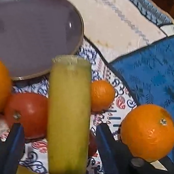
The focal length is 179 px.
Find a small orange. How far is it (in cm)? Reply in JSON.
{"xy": [102, 95], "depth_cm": 18.5}
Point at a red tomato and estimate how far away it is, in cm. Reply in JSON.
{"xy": [27, 113], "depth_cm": 16.1}
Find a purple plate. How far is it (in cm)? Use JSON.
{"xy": [19, 31], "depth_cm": 26.0}
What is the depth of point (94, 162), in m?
0.17
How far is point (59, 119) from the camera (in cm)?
14.3
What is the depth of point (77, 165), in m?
0.14
